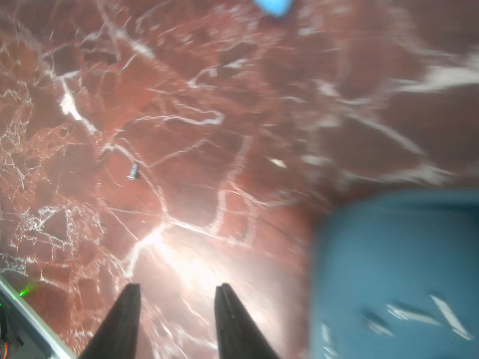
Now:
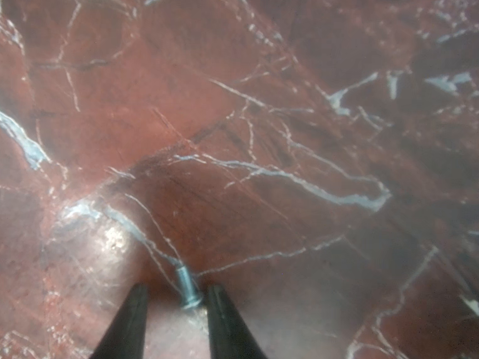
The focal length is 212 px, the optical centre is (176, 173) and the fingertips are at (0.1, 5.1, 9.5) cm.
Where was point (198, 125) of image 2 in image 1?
[143, 106]
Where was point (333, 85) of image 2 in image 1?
[189, 78]
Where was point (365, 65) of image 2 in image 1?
[200, 67]
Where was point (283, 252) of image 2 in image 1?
[181, 150]
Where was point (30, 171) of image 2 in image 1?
[90, 136]
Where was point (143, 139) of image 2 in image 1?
[125, 115]
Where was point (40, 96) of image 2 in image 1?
[92, 108]
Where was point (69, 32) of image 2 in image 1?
[100, 85]
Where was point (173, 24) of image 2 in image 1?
[131, 73]
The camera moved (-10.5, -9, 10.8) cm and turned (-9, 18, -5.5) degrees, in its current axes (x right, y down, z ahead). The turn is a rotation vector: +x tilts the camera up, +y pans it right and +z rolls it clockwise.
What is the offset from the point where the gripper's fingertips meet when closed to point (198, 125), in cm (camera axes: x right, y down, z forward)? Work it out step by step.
Same point in image 1: (143, 106)
Lens distortion: small
With the camera's turn undone = (143, 106) rotated by (9, -18, 5.5) degrees = (73, 50)
Disparity in x = 73 − 198 = -125 px
Pixels from centre = 73 − 176 = -103 px
Depth = (focal length × move right − pixels from centre × move ahead) ÷ disparity = (212 × (-10.5) − (-103) × 10.8) ÷ (-125) = (-2226 − (-1112.4)) ÷ (-125) = -1113.6 ÷ (-125) = 8.9 cm
Right of the camera = (x − centre x) × depth ÷ focal length = (198 − 176) × 8.9 ÷ 212 = 0.9 cm
Down from the camera = (y − centre y) × depth ÷ focal length = (125 − 173) × 8.9 ÷ 212 = -2.0 cm
Offset = (right, down, depth) − fingertips = (0.9, -2.0, 8.9) − (0.1, 5.1, 9.5) = (0.8, -7.1, -0.6) cm
Between the fingers? no
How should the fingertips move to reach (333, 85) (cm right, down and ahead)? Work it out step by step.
Same point in image 1: (189, 78)
Lens distortion: small
With the camera's turn undone = (189, 78) rotated by (9, -18, 5.5) degrees = (131, 30)
Disparity in x = 131 − 333 = -202 px
Pixels from centre = 131 − 176 = -45 px
Depth = (focal length × move right − pixels from centre × move ahead) ÷ disparity = (212 × (-10.5) − (-45) × 10.8) ÷ (-202) = (-2226 − (-486)) ÷ (-202) = -1740 ÷ (-202) = 8.6 cm
Right of the camera ≈ 6.4 cm
Down from the camera ≈ -3.3 cm
Offset = (right, down, depth) − fingertips = (6.4, -3.3, 8.6) − (0.1, 5.1, 9.5) = (6.3, -8.4, -0.9) cm
Between the fingers? no
